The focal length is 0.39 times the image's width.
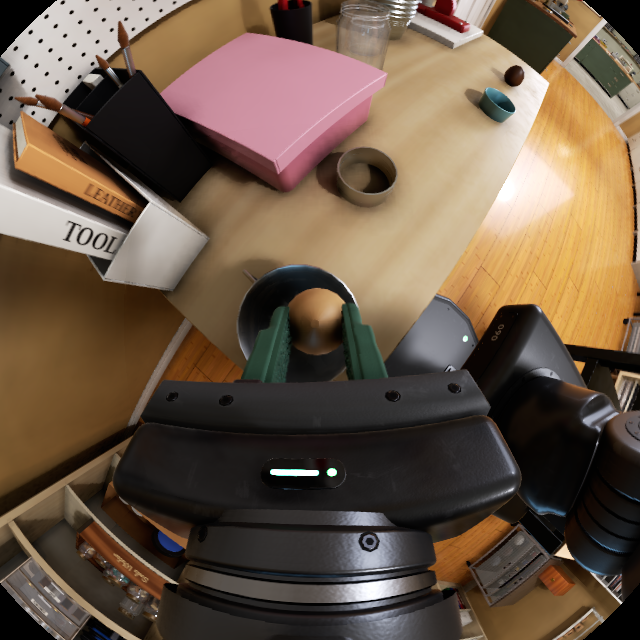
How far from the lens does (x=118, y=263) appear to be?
180 mm

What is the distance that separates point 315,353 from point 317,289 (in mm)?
41

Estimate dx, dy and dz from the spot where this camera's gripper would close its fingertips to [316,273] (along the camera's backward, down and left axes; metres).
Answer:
(-0.070, -0.043, 0.001)

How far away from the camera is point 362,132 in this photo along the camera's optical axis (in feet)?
0.959

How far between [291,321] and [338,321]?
0.028m

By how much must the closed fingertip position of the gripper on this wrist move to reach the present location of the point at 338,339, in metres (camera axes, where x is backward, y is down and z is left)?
(0.011, 0.013, -0.014)

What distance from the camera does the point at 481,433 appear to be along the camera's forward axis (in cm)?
5.1

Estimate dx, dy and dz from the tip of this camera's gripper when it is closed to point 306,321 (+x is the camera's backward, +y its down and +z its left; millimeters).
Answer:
(24, 2, 5)

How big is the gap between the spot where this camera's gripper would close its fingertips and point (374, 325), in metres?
0.149

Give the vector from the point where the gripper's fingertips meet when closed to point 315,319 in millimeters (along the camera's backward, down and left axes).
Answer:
(26, 1, 0)

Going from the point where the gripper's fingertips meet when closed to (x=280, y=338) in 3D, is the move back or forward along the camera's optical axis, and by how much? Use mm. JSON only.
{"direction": "back", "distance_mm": 38}

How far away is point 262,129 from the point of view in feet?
0.651

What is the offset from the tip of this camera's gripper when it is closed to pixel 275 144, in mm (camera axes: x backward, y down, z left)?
(-35, -169, 41)

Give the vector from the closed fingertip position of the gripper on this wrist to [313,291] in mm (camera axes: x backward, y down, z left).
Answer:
(7, -17, 2)

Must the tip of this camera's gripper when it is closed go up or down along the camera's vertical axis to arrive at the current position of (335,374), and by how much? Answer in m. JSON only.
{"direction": "down", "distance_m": 0.051}

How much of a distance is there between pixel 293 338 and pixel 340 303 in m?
0.036

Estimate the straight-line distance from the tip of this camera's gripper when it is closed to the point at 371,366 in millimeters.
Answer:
70

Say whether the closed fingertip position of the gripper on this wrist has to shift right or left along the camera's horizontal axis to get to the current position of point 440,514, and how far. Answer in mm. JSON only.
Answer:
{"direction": "right", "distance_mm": 28}

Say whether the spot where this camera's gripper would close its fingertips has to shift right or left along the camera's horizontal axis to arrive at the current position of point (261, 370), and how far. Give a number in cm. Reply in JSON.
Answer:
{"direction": "left", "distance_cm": 2.2}

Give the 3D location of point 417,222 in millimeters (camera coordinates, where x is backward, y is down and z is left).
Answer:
(-293, -128, -128)
